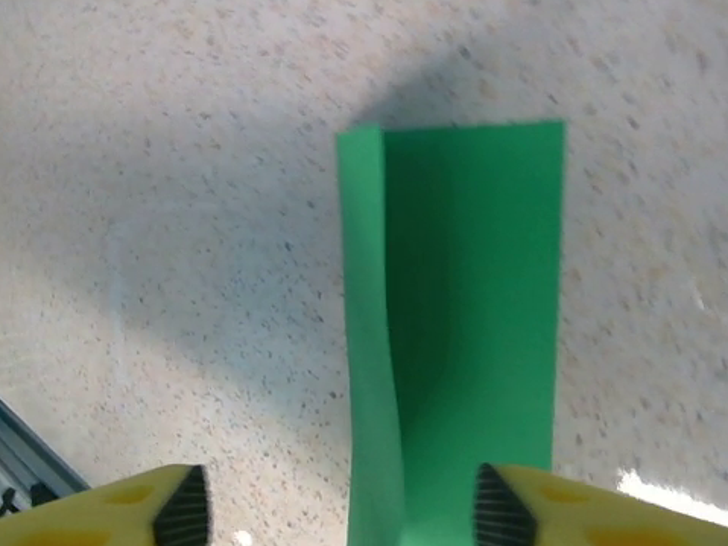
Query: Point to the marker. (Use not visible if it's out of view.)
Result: not visible
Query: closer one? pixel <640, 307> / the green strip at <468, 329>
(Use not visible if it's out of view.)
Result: pixel <640, 307>
